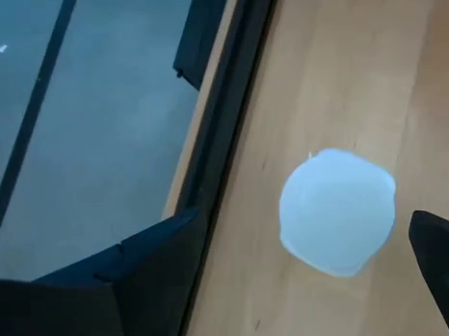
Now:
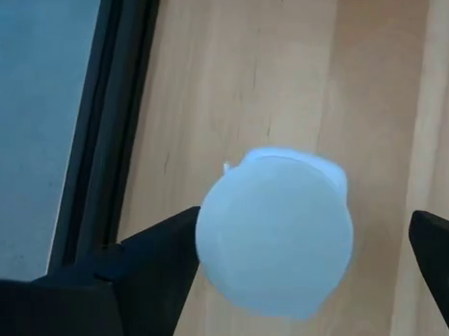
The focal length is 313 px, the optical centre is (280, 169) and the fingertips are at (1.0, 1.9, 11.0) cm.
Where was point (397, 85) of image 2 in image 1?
out of view
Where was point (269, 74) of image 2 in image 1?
[356, 99]
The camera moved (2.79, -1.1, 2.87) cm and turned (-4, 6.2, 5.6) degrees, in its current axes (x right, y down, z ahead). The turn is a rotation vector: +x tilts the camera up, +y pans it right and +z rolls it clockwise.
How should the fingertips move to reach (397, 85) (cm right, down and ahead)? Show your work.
Match in image 1: out of view, so can't triangulate
Estimated depth ≈ 15.7 cm
Right of the camera = (x - centre x) · depth / focal length = (397 - 280) · 15.7 / 313 = 5.9 cm
Down from the camera = (y - centre y) · depth / focal length = (85 - 169) · 15.7 / 313 = -4.2 cm
From the fingertips = (right, down, depth) - fingertips = (5.9, -4.2, 15.7) - (1.0, 1.9, 11.0) = (4.9, -6.1, 4.7) cm
Would the fingertips close on that exact spot? no
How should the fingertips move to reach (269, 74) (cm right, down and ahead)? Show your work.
Match in image 1: (356, 99)
Lens distortion: small
Without the rotation = (356, 99) rotated by (4, -6.2, -5.6) degrees = (314, 72)
Shift in x = 314 - 269 = 45 px
Pixels from centre = 314 - 280 = 34 px
Depth = (focal length · move right - pixels from centre · move ahead) / shift = (313 · 2.79 - 34 · 2.87) / 45 = (873.27 - 97.58) / 45 = 775.69 / 45 = 17.2 cm
Right of the camera = (x - centre x) · depth / focal length = (269 - 280) · 17.2 / 313 = -0.6 cm
Down from the camera = (y - centre y) · depth / focal length = (74 - 169) · 17.2 / 313 = -5.2 cm
From the fingertips = (right, down, depth) - fingertips = (-0.6, -5.2, 17.2) - (1.0, 1.9, 11.0) = (-1.6, -7.1, 6.2) cm
Would the fingertips close on that exact spot? no
